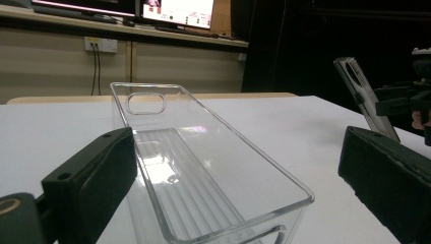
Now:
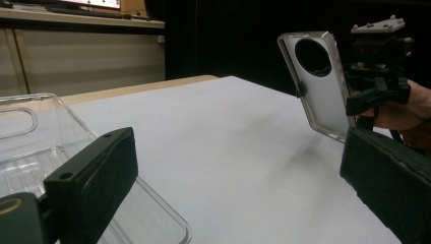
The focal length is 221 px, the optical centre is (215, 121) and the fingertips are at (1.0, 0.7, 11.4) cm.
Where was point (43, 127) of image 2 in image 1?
[168, 111]
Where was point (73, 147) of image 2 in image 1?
[187, 131]
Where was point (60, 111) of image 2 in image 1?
[183, 100]
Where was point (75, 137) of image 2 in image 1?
[191, 123]
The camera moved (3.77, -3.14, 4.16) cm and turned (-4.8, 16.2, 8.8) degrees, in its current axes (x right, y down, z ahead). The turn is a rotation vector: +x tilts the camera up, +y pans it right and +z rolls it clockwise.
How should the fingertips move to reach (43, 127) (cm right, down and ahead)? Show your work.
In image 1: (168, 111)
Lens distortion: small
With the camera's turn undone = (168, 111) rotated by (4.8, -16.2, -8.8) degrees = (93, 104)
Shift in x = 93 - 43 = 50 px
Pixels from centre = 93 - 215 = -122 px
Depth = (focal length * move right - pixels from centre * move ahead) / shift = (221 * 3.77 - (-122) * 4.16) / 50 = (833.17 - (-507.52)) / 50 = 1340.69 / 50 = 26.8 cm
Right of the camera: about -21.2 cm
Down from the camera: about 0.7 cm
From the fingertips = (right, down, depth) - fingertips = (-21.2, 0.7, 26.8) - (1.0, 0.7, 11.4) = (-22.2, 0.0, 15.4) cm
Would the fingertips close on that exact spot? no
